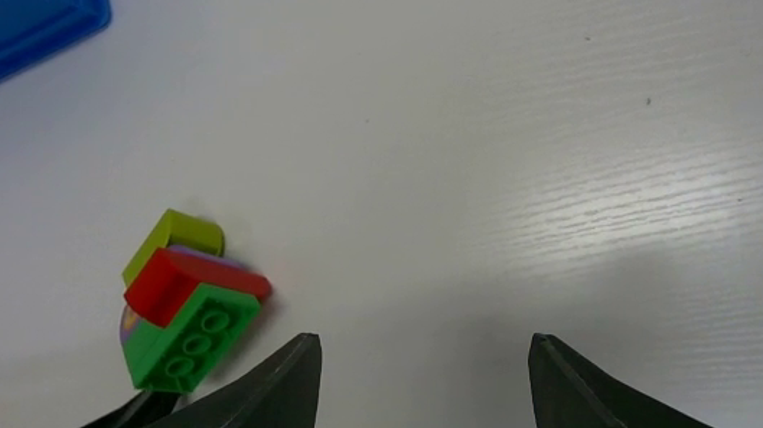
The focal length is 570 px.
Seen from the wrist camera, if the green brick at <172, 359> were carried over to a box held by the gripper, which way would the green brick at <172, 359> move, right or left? right
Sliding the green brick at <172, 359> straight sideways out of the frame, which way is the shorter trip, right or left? left
